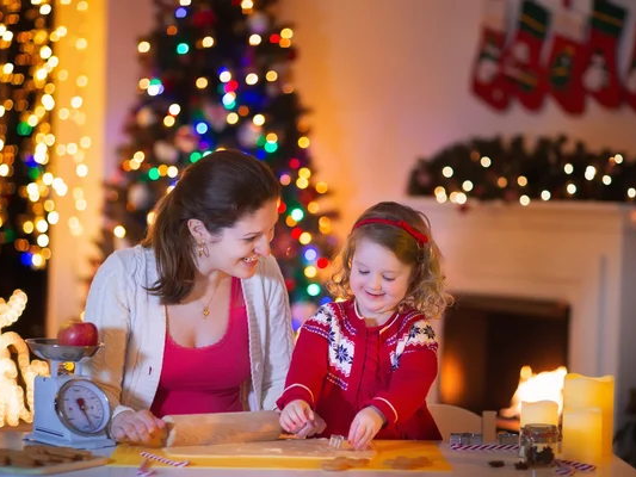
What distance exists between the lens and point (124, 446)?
220 cm

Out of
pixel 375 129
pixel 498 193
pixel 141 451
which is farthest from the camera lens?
pixel 375 129

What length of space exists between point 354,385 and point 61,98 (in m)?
3.89

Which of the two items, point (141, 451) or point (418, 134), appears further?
point (418, 134)

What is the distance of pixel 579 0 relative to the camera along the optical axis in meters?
5.23

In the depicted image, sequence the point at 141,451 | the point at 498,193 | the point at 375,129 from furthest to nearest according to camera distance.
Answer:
the point at 375,129 → the point at 498,193 → the point at 141,451

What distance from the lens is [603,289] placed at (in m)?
4.81

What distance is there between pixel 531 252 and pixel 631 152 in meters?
0.67

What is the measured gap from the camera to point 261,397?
113 inches

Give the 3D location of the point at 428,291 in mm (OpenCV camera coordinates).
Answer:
(264, 126, 2576)

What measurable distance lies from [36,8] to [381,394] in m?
3.98

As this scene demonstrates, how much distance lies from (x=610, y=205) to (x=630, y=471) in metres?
2.64

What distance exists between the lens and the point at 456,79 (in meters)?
5.63

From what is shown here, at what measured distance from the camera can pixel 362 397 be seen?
2.50m

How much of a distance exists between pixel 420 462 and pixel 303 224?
3.01 meters

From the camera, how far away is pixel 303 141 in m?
5.14

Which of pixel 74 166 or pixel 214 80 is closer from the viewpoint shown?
pixel 214 80

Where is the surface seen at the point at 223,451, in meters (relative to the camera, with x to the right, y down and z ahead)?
(-0.19, 0.43, 2.18)

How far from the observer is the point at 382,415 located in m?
2.33

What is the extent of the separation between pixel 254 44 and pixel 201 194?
2496 mm

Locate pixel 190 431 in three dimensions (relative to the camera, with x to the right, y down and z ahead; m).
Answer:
(-0.26, 0.40, 2.23)

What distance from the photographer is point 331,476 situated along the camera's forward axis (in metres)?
2.03

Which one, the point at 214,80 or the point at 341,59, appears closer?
the point at 214,80
